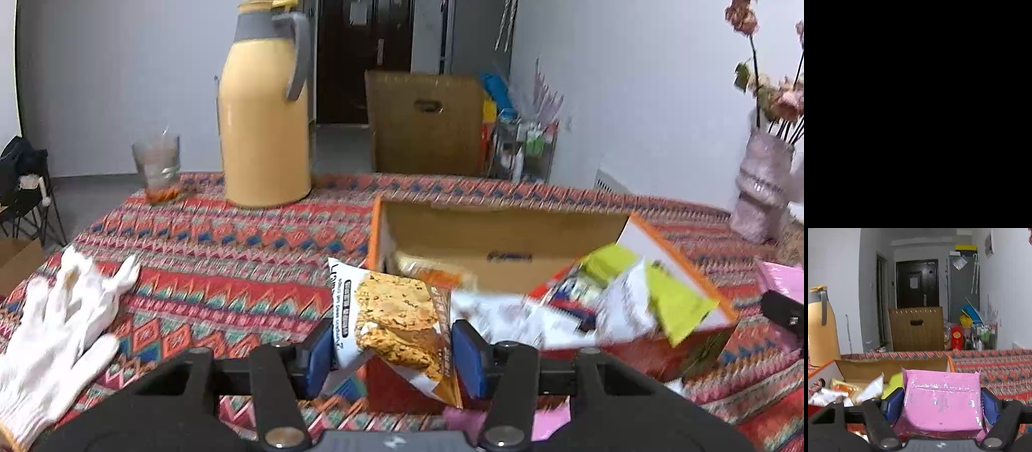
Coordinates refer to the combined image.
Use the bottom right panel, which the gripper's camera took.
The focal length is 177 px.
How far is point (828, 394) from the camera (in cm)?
27.2
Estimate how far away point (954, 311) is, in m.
3.05
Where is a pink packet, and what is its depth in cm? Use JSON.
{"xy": [941, 403], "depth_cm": 12.1}
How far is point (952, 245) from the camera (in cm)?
420.8
